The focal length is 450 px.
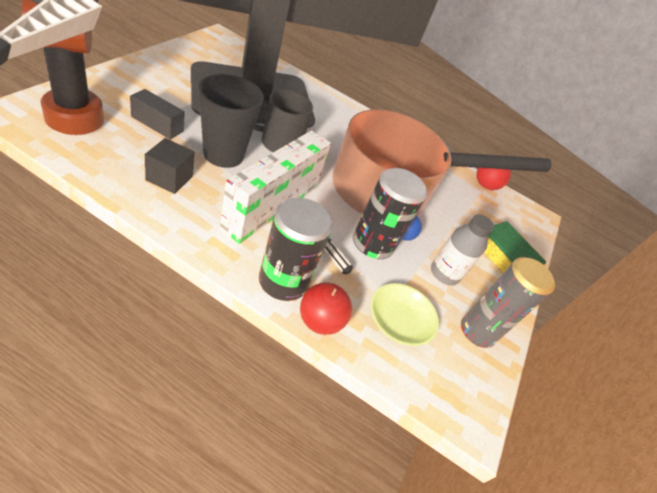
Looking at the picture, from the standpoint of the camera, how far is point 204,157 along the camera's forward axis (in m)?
0.689

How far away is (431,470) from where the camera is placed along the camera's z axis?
1170 millimetres

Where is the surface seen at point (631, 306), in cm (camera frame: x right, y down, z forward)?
(49.1, 9.8, 72.5)

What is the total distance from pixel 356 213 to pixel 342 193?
39mm

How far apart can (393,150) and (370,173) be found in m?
0.170

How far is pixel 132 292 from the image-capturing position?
152.9 cm

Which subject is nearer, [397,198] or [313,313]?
[313,313]

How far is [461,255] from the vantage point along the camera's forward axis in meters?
0.610

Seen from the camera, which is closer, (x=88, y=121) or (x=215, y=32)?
(x=88, y=121)

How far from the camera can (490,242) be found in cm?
70.9

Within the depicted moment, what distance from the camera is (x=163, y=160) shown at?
1.953 ft

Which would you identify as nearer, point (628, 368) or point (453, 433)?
point (453, 433)

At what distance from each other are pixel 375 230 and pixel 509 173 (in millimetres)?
355

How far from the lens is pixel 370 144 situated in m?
0.789

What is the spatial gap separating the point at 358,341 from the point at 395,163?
1.257 ft

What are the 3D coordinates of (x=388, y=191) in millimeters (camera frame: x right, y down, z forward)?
(76, -69, 563)

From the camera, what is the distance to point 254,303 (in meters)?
0.545
